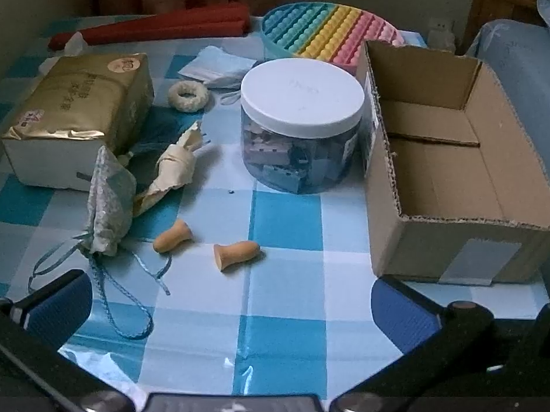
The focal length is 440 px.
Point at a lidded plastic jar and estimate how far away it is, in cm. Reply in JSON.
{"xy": [300, 132], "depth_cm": 30.0}
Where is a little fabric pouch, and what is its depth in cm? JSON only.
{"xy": [110, 198], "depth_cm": 28.9}
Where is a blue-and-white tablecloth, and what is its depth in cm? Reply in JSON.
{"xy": [282, 336], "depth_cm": 25.1}
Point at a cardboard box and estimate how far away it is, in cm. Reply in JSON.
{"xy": [452, 149], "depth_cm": 37.3}
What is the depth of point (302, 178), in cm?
33.0
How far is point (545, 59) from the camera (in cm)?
78.5
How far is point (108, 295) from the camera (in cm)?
27.1
